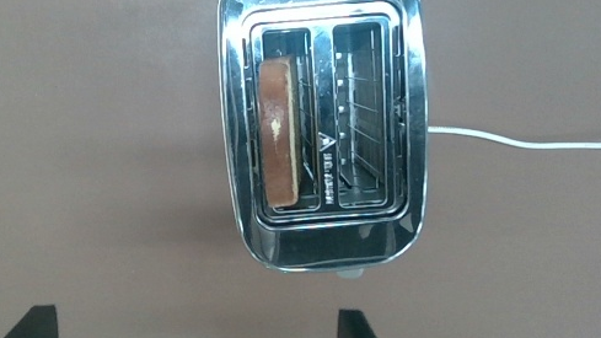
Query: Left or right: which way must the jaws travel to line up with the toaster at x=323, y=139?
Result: Right.
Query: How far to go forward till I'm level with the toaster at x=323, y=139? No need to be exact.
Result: 21 cm.
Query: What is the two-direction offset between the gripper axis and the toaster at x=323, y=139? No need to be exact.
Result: 8 cm to the right / 4 cm up.
